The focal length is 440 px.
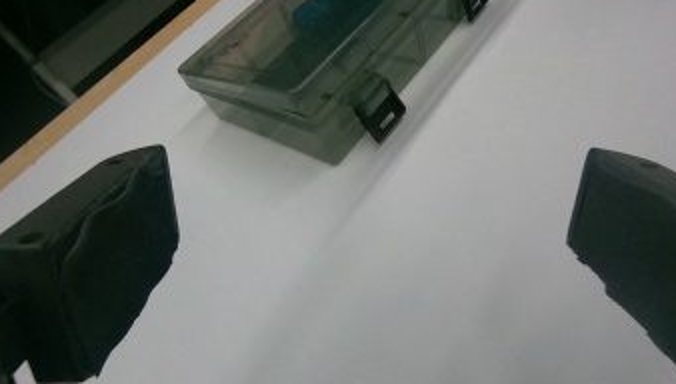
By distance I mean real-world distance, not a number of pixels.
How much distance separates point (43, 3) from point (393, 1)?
183.5 cm

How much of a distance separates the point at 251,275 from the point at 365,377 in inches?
3.25

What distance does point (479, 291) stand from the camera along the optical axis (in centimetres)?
18.1

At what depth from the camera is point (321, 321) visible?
197 mm

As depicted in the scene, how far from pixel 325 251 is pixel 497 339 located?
0.297 feet

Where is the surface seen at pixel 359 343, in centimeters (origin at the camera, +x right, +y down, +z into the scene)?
(0.9, 6.4, 18.5)

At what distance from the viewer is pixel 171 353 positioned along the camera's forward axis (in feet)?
0.702

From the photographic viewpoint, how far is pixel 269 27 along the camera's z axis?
1.090ft

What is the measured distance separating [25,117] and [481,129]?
1.835m

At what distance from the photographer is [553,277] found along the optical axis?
17.4 cm

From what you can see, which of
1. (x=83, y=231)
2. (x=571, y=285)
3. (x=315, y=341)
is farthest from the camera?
(x=315, y=341)

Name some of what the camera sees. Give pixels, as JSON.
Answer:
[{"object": "case", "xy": [345, 39]}]

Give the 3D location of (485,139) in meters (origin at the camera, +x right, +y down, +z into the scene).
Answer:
(0.078, -0.028, 0.230)

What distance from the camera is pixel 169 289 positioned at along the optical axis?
240 mm

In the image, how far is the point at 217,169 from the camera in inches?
11.54

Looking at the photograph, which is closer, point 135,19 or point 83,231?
point 83,231

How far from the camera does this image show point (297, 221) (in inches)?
9.42

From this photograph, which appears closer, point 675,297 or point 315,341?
point 675,297
